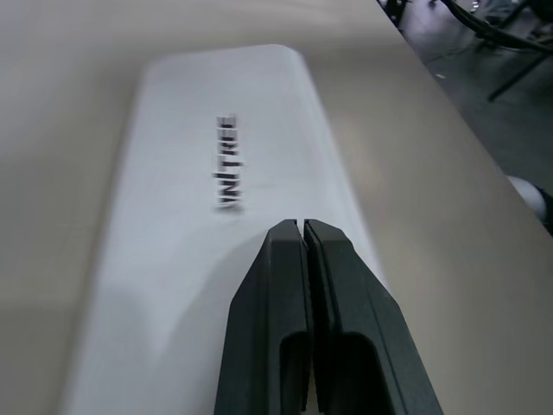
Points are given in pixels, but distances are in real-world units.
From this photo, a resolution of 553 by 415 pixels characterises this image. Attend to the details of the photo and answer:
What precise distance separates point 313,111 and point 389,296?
0.10 m

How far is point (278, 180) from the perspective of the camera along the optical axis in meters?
0.12

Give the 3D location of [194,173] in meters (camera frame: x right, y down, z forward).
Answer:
(-0.028, -0.012, 0.117)

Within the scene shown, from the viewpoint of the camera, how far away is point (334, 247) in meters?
0.07

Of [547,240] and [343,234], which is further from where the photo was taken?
[547,240]

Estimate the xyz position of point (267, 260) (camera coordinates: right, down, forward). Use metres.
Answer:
(-0.002, 0.011, 0.070)

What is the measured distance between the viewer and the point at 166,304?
0.09 m

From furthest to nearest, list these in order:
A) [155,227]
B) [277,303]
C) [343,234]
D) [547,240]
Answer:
[547,240] → [155,227] → [343,234] → [277,303]

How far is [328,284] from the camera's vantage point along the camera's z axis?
0.220ft

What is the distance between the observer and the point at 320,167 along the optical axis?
125mm

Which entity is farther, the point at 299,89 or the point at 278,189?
the point at 299,89

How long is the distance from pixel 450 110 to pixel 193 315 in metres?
0.19

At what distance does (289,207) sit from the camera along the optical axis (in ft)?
0.36

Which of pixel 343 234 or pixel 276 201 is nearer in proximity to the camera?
pixel 343 234

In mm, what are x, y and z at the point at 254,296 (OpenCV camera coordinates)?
(-4, 17, 65)

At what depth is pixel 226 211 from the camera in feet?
0.36

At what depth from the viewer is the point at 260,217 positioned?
0.352 feet

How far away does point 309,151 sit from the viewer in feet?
0.42

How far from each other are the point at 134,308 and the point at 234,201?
43mm

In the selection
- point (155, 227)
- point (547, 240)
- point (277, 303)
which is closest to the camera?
point (277, 303)

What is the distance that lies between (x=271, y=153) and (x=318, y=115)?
1.32 inches
